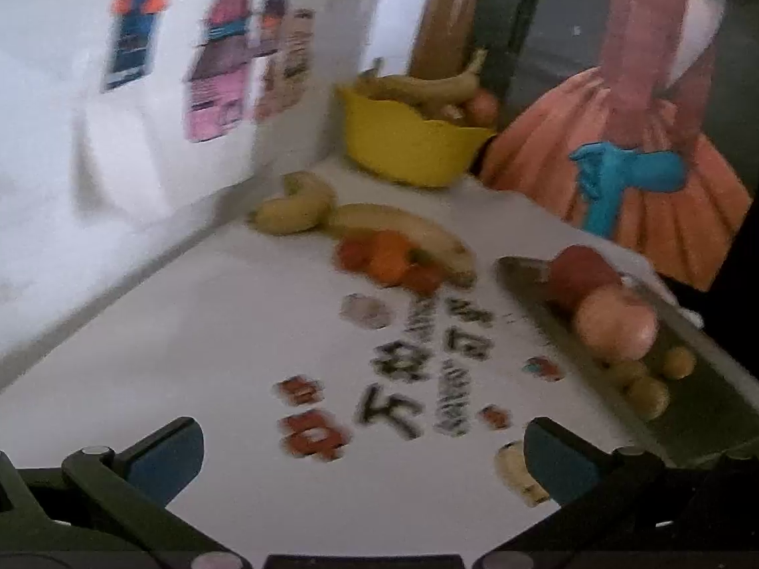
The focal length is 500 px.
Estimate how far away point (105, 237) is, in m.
0.250
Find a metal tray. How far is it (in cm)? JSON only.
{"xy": [721, 412], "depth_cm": 32.3}
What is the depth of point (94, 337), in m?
0.231
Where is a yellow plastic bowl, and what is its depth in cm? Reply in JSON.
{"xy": [392, 143], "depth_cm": 56.8}
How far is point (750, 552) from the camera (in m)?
0.047
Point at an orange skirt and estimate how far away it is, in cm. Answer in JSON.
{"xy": [684, 232], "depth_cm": 90.6}
